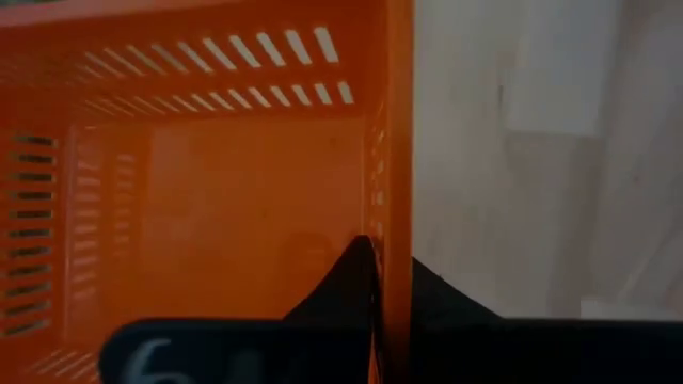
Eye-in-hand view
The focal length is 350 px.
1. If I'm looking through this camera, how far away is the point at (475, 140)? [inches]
6.9 in.
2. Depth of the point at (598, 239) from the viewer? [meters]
0.162 m.
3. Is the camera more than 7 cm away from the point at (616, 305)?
Yes.
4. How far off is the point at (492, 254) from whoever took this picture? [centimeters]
17.2 cm.
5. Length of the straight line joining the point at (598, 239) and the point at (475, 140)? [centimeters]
7.4 cm.
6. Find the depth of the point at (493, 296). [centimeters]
17.2 cm.
